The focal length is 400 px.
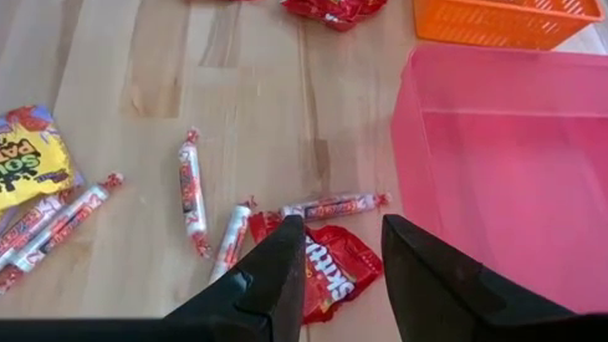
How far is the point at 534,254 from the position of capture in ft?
0.929

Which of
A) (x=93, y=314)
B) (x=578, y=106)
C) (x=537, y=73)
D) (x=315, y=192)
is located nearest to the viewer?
(x=93, y=314)

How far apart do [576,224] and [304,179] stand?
20.8 centimetres

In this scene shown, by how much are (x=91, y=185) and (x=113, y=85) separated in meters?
0.083

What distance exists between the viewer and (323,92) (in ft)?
1.069

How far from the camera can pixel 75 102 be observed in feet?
0.975

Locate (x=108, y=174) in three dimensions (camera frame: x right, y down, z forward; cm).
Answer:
(-13.1, 0.3, 27.6)

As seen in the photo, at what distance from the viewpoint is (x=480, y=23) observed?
0.334m

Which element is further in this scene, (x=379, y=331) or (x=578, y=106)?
(x=578, y=106)

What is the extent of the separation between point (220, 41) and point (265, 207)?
0.151m

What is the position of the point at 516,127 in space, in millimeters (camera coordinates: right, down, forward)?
(178, -36, 332)

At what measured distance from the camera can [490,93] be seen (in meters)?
0.328

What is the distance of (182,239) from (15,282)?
0.316 feet

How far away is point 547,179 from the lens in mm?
312

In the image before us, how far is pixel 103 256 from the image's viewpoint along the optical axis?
9.93 inches

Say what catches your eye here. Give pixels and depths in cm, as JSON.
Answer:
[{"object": "red packet", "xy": [336, 263], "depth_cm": 24.7}, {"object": "pink basket", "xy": [566, 183], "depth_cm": 31.3}]

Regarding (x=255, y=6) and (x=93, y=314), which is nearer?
(x=93, y=314)

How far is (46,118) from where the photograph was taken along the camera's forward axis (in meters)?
0.285
